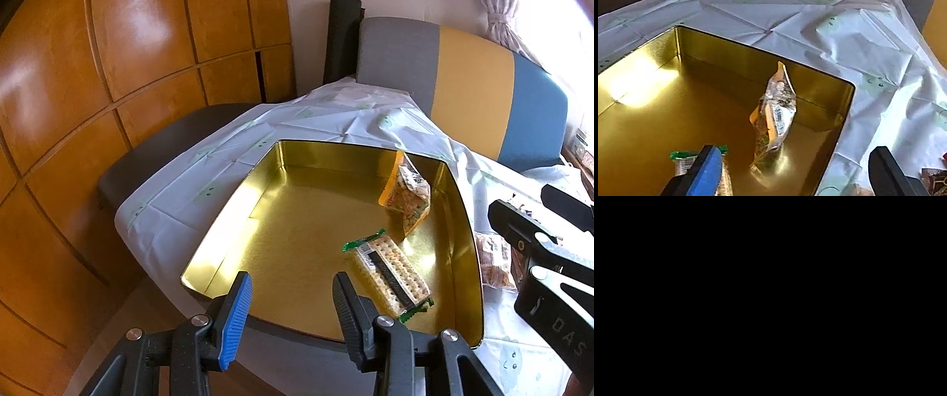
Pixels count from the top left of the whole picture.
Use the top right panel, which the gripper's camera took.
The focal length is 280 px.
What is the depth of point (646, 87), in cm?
34.1
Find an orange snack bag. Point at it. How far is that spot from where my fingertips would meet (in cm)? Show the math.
Where the fingertips would meet: pixel (796, 153), depth ≈ 12.9 cm
Orange snack bag: pixel (774, 118), depth ≈ 24.1 cm
Ahead = object depth − fingertip depth = 24.1 − 12.9 = 11.2 cm
Right of the fingertips ≈ -1.8 cm
Down from the fingertips ≈ 0.0 cm
Total distance = √(ahead² + right² + down²) = √(11.2² + (-1.8)² + 0.0²) = 11.3 cm
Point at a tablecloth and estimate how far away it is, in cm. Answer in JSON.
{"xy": [932, 114], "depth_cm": 37.0}
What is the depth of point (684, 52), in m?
0.403
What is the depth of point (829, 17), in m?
0.529
